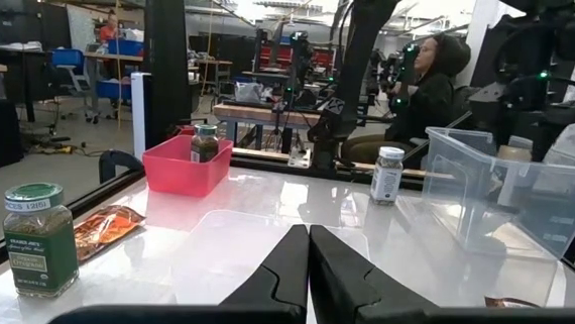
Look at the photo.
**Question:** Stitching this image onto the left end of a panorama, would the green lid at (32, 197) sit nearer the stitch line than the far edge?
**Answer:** no

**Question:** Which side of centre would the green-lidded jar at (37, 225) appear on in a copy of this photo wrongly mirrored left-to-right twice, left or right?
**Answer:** left

